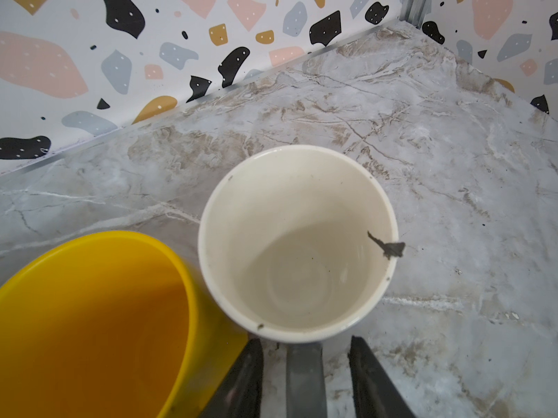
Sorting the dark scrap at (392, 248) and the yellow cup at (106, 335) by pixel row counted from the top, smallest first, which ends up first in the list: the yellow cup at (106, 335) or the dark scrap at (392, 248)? The dark scrap.
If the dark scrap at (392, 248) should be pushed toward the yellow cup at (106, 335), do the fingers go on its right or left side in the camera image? Right.
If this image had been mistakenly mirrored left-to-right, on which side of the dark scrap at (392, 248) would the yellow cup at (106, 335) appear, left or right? Right.
